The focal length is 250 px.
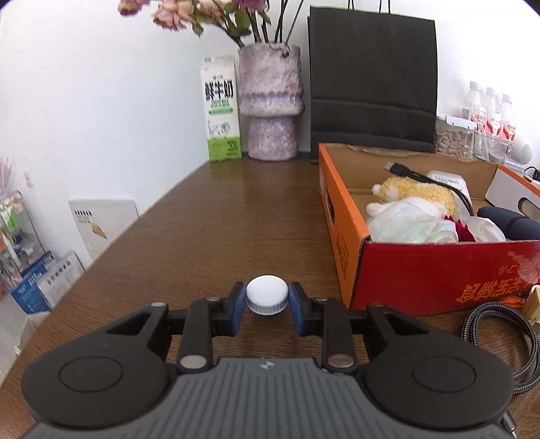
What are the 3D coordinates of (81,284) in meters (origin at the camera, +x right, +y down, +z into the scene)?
(-0.193, 0.061, 0.204)

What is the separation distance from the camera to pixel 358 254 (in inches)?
5.27

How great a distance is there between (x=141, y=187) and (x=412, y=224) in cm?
78.6

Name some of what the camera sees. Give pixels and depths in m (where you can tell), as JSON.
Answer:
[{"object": "white bottle cap", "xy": [267, 293], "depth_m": 0.139}, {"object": "milk carton", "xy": [221, 108], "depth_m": 0.481}, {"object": "braided cable", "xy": [496, 341]}]

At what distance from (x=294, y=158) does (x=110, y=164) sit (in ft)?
2.065

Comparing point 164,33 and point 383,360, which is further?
point 164,33

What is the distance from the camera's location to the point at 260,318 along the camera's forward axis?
17.4 cm

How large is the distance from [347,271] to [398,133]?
1.275 ft

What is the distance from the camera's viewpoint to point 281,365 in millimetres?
57

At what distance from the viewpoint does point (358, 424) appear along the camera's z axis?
0.118ft

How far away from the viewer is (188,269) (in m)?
0.225

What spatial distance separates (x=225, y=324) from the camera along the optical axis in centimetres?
9.5

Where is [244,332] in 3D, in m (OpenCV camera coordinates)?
(-0.016, 0.073, 0.164)

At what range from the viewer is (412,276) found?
0.433ft

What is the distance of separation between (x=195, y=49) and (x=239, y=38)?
0.616 feet

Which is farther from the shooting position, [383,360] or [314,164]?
[314,164]

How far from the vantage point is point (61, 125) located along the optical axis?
66.4 centimetres

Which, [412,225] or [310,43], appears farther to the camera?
[310,43]
